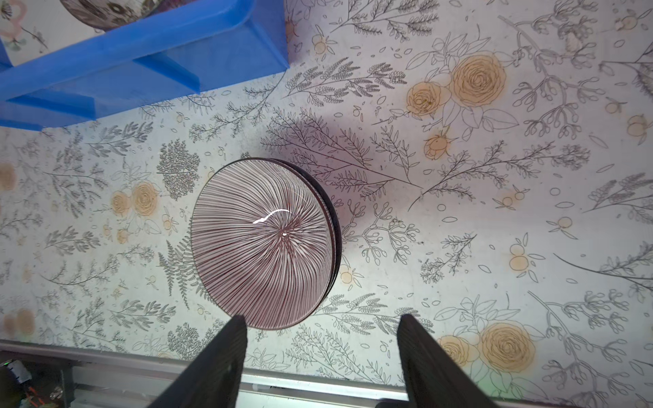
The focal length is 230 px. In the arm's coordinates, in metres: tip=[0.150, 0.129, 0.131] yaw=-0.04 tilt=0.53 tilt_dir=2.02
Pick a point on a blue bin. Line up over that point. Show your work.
Blue bin: pixel (212, 44)
Where the gripper would land: (355, 256)
Offset right in the picture ≈ -0.096 m
Offset up in the picture ≈ 0.155 m
Picture right, in the arm's axes = (cos(yaw), sin(yaw)) = (cos(-0.04), sin(-0.04)) = (0.999, -0.040)
Picture up, in the arm's axes = (-sin(yaw), cos(yaw)) = (0.040, 0.999)
Move = offset right · picture right + offset up · picture up = -0.096 · (0.999, -0.040) + 0.155 · (0.040, 0.999) = (-0.090, 0.159) m
Goal = tip + move = (0.150, 0.129) + (-0.090, 0.159) = (0.060, 0.288) m
Distance to move = √((-0.090)² + 0.159²) = 0.183 m
Lined up to begin with (within 0.02 m)? 0.183 ≥ 0.02, so no
